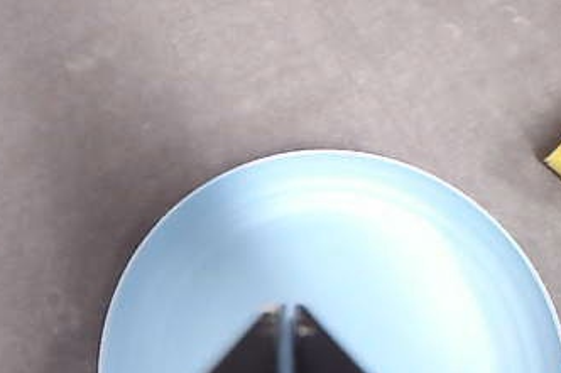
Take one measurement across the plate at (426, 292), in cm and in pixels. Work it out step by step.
Real size ≈ 20.3 cm
Opposite edges: (113, 295), (558, 320)
Size in pixels = √((558 - 113)² + (320 - 295)²) = 446 px
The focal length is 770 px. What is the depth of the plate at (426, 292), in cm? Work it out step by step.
Distance from the camera = focal length · real size / size in pixels = 770 · 20.3 / 446 = 35.0 cm
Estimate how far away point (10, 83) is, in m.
0.42
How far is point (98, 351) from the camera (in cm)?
35.4
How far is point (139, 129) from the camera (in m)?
0.41
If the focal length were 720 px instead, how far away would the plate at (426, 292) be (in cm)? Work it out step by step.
Distance from the camera = focal length · real size / size in pixels = 720 · 20.3 / 446 = 32.8 cm
